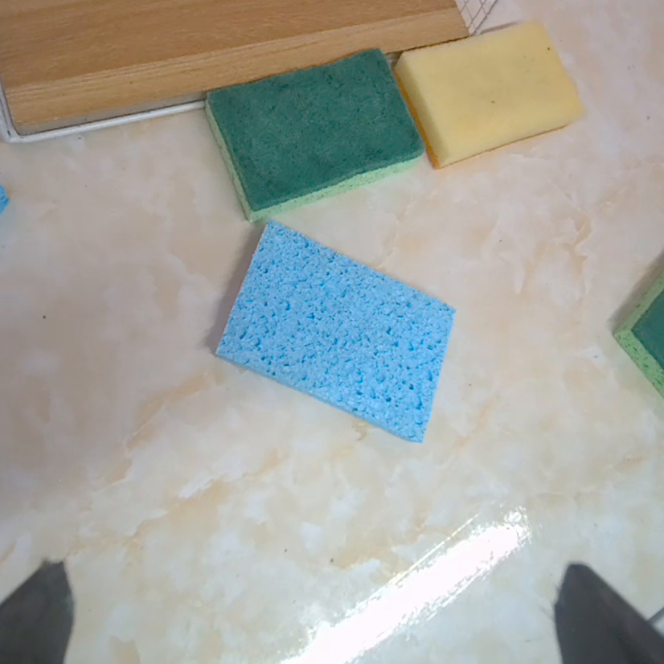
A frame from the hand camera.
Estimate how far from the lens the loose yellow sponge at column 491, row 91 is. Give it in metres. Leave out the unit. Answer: 0.350
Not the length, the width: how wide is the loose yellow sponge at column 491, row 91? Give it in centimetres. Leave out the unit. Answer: 7.3
